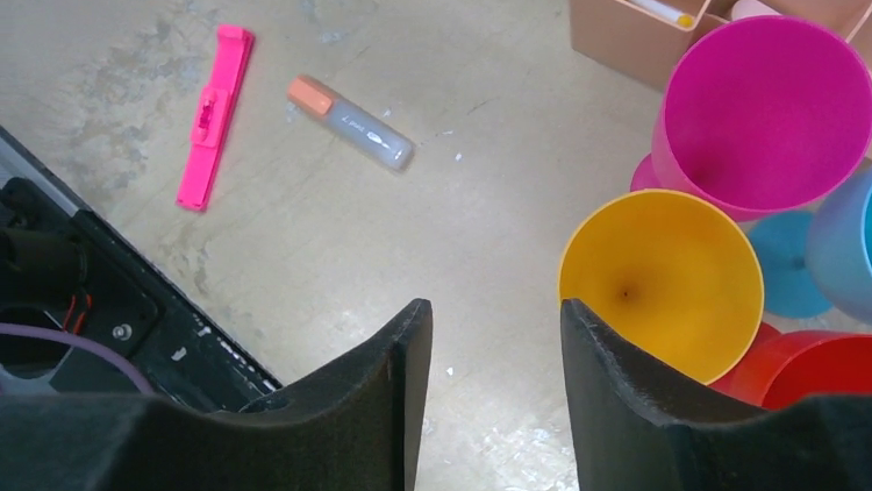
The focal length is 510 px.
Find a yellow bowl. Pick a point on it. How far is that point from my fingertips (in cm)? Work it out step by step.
Where the fingertips would meet: pixel (495, 307), depth ≈ 15.0 cm
Yellow bowl: pixel (660, 270), depth ≈ 28.1 cm
Ahead = object depth - fingertip depth = 28.1 - 15.0 = 13.1 cm
Right of the fingertips ≈ 9.1 cm
Down from the fingertips ≈ -0.7 cm
Straight-line distance = sqrt(ahead^2 + right^2 + down^2) = sqrt(13.1^2 + 9.1^2 + (-0.7)^2) = 16.0 cm
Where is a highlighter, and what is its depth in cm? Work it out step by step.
Location: (380, 142)
Edges: (290, 84), (409, 160)
Size in the image = sqrt((409 - 290)^2 + (160 - 84)^2) = 141 px
Actual size ≈ 11.7 cm
Depth = focal length * actual size / size in the image = 510 * 11.7 / 141 = 42.3 cm
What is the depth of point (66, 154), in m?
0.46
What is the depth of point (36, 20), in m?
0.47
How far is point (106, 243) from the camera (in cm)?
43.6
